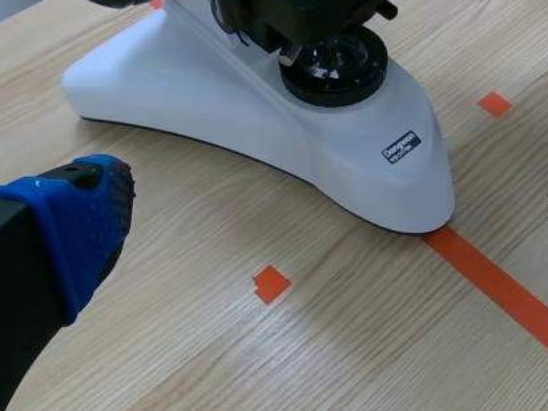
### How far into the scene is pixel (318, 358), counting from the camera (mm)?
The camera is 298mm from pixel (318, 358).

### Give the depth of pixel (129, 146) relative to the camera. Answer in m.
0.398m, roughly.

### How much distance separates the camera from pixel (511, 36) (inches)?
Close to 16.4in.

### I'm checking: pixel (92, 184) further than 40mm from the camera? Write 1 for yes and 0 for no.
1

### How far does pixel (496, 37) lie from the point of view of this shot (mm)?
Depth: 417mm.

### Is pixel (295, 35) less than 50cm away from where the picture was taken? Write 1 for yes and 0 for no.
1

